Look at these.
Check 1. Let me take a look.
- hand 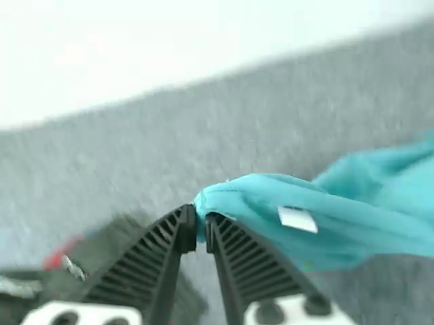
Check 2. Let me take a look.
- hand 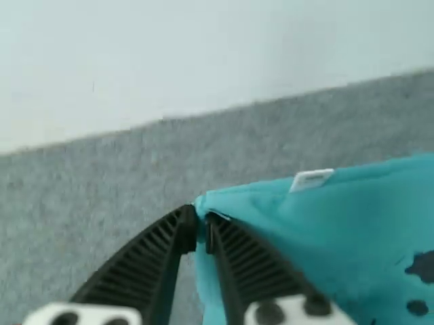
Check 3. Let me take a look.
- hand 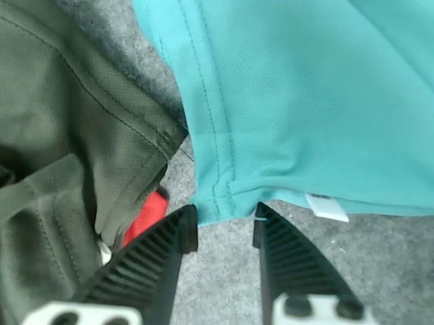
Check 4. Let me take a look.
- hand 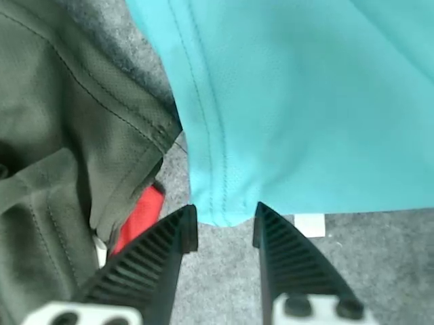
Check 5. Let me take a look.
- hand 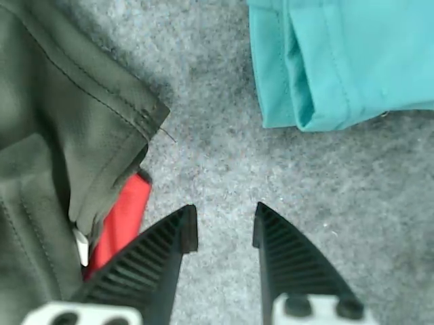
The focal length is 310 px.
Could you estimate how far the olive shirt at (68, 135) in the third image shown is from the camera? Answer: Seen from the camera, the olive shirt at (68, 135) in the third image shown lies at a depth of 13.2 centimeters.
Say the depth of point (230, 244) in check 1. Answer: In camera coordinates, point (230, 244) in check 1 has a depth of 10.8 centimeters.
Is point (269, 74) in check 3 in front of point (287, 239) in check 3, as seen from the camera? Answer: Nope
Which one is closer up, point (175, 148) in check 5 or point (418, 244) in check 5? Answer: Of point (175, 148) in check 5 and point (418, 244) in check 5, nearest the camera position is point (175, 148) in check 5.
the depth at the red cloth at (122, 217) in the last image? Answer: The red cloth at (122, 217) in the last image has a depth from the camera of 14.1 centimeters.
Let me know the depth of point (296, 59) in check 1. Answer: Seen from the camera, point (296, 59) in check 1 lies at a depth of 38.7 centimeters.
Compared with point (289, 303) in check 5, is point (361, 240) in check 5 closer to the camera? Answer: Nope
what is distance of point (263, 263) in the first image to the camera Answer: The range from the camera to point (263, 263) in the first image is 9.4 centimeters.
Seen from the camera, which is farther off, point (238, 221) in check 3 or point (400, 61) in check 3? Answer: For point (238, 221) in check 3 versus point (400, 61) in check 3, the deeper object is point (238, 221) in check 3.
